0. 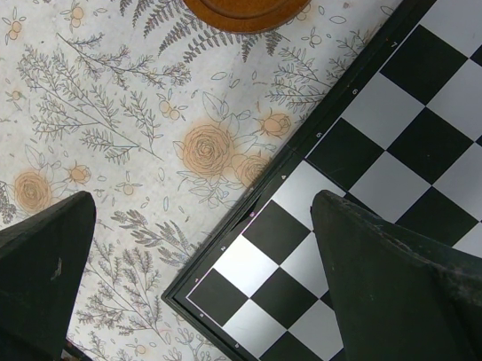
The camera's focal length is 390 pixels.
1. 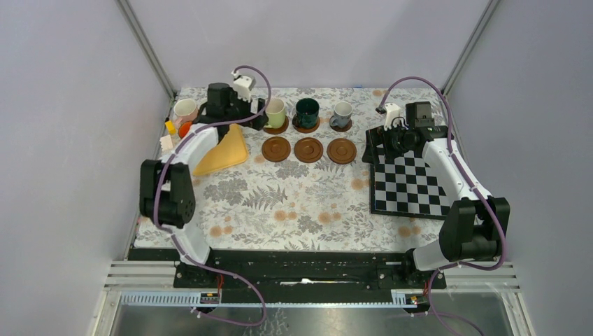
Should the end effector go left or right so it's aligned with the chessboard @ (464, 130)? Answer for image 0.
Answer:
right
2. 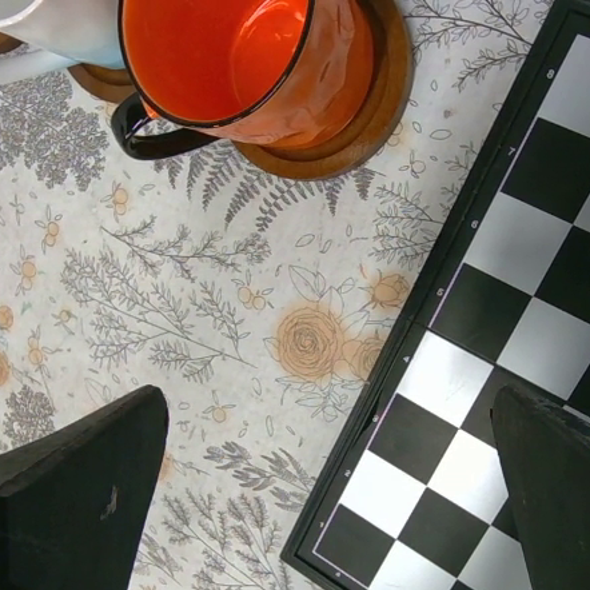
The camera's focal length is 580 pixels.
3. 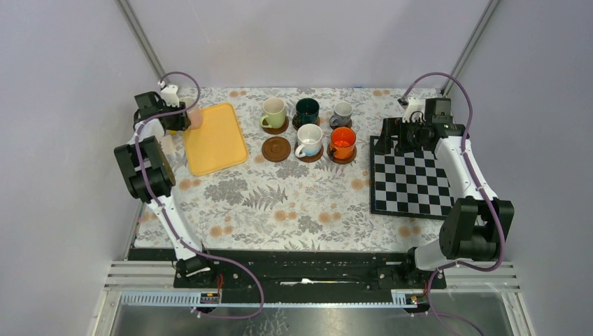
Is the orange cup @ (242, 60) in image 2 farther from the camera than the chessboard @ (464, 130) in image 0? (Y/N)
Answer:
Y
